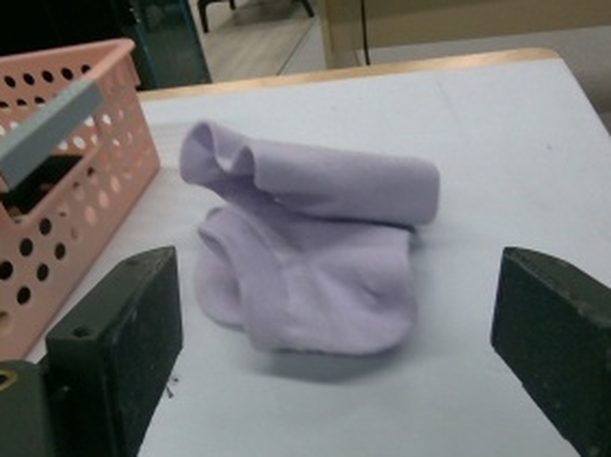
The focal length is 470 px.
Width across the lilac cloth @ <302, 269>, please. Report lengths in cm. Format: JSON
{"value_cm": 9.7}
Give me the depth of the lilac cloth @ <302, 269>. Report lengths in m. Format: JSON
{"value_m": 0.208}
